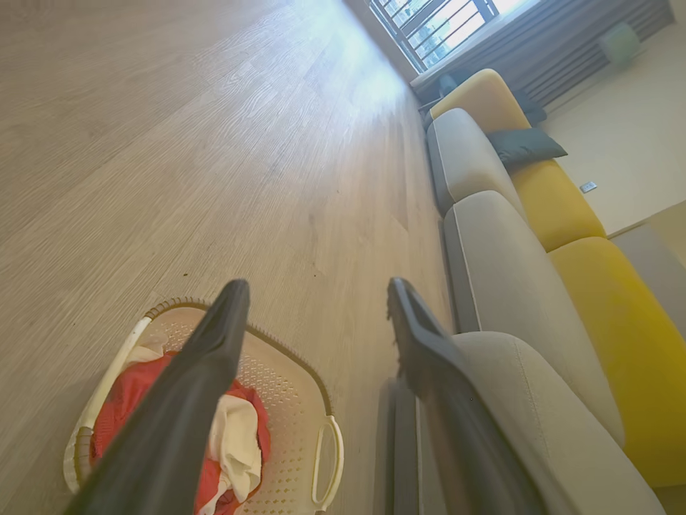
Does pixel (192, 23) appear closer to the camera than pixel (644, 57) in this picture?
yes
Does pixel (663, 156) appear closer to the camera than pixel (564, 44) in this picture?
yes
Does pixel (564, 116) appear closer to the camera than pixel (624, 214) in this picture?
no
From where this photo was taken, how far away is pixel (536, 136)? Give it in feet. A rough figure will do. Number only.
9
